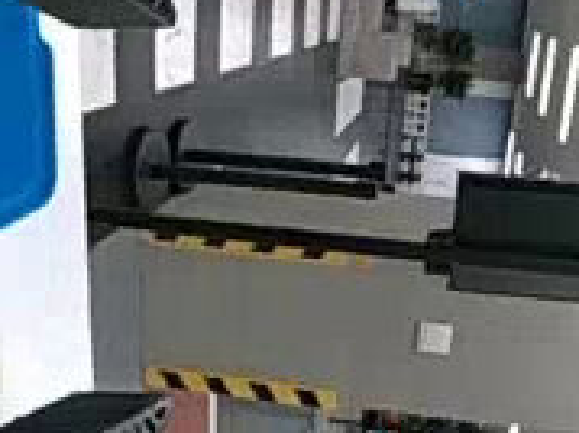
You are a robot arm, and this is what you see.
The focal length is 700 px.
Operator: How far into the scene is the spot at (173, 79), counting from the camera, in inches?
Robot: 116.4 in
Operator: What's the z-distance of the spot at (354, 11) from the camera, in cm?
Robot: 694.3 cm
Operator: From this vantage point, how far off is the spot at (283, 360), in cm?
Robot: 282.9 cm
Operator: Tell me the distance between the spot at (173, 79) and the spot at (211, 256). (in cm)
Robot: 75.5 cm
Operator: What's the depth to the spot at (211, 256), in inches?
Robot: 108.9 in
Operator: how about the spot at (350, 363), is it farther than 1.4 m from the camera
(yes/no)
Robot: yes
